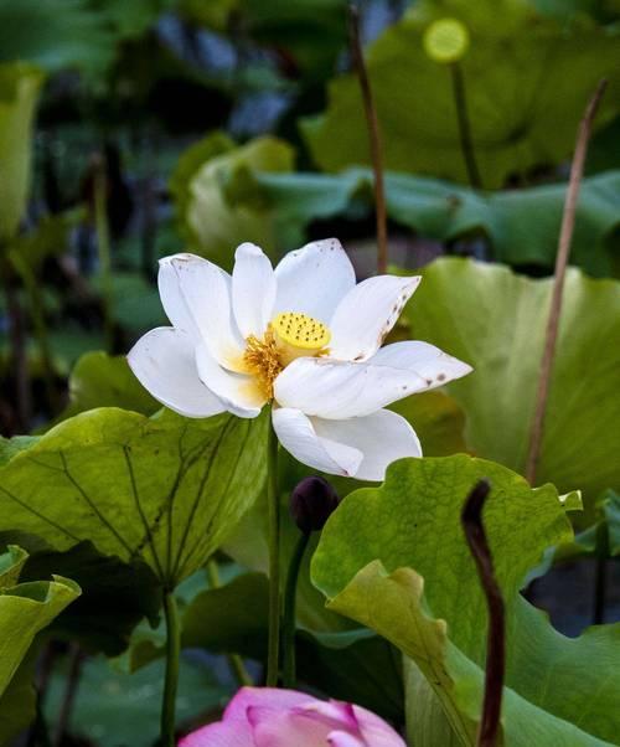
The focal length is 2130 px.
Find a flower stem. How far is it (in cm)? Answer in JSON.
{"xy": [558, 281], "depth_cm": 144.3}
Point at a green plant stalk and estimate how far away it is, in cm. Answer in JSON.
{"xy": [274, 560], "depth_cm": 113.5}
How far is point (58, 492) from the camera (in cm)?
119.1
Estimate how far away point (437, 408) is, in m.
1.427
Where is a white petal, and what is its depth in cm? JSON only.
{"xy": [342, 387], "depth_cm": 109.8}
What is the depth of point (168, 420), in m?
1.180
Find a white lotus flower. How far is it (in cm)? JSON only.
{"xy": [294, 354], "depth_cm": 116.1}
